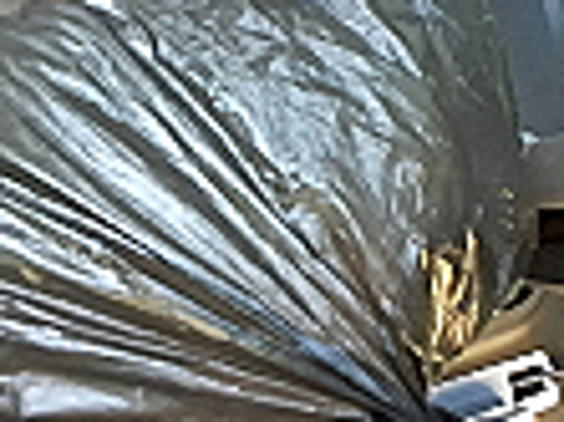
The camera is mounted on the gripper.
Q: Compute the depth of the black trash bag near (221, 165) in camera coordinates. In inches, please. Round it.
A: 5 inches
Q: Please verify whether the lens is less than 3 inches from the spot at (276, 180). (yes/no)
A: no
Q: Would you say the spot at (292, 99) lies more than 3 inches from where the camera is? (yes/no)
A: yes
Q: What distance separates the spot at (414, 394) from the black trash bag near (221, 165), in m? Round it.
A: 0.08 meters
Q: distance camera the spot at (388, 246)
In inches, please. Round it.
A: 5 inches
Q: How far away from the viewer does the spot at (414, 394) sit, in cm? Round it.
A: 12 centimeters
